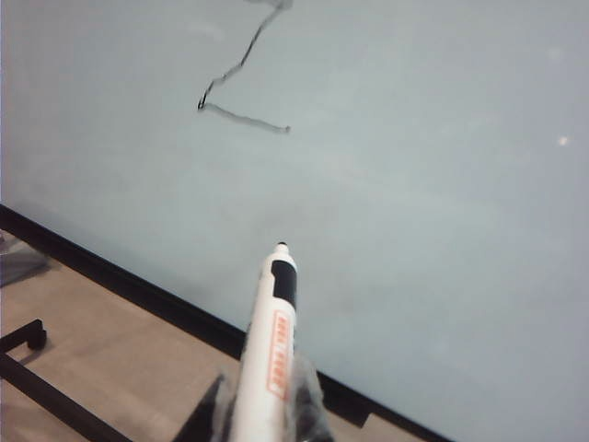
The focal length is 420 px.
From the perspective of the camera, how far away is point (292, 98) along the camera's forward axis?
1.187ft

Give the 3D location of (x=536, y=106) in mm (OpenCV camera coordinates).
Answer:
(155, -74, 276)

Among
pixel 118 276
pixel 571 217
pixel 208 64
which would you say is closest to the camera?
pixel 571 217

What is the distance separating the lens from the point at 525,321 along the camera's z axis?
32.1 cm

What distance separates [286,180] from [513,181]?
0.19m

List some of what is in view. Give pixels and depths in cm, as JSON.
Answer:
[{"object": "pen", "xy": [271, 345], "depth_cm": 10.7}]

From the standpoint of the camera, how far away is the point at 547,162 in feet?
0.93

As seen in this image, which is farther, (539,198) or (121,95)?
(121,95)

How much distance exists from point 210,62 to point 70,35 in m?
0.20

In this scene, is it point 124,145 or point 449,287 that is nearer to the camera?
point 449,287

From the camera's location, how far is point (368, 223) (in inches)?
14.15

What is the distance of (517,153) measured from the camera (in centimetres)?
28.9

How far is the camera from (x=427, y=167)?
321 mm

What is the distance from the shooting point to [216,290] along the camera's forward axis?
47.7 cm

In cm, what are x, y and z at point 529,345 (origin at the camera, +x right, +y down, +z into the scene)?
(17.8, 9.8, 32.5)

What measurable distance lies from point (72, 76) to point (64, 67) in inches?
0.60

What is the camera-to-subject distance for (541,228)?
0.972 ft

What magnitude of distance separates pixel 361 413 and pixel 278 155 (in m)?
0.26
